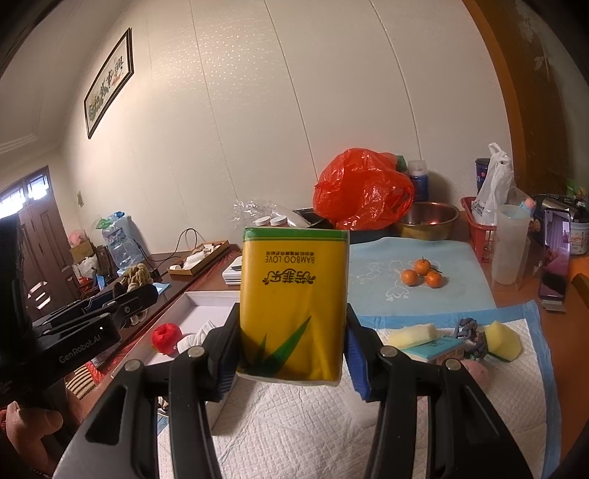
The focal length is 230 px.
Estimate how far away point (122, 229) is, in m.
1.409
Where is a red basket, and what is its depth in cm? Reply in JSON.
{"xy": [481, 233], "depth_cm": 35.2}
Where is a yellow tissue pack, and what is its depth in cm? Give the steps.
Pixel: (293, 296)
Endpoints: (240, 303), (345, 308)
Apparent size = sqrt((345 - 240)**2 + (308 - 303)**2) = 105 px
Real size ~ 4.8 cm
Distance = focal length * real size / apparent size = 230 * 4.8 / 105 = 10.5 cm
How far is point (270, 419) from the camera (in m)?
0.236
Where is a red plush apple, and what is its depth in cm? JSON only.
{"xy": [166, 335], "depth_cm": 37.4}
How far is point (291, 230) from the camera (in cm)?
10.5
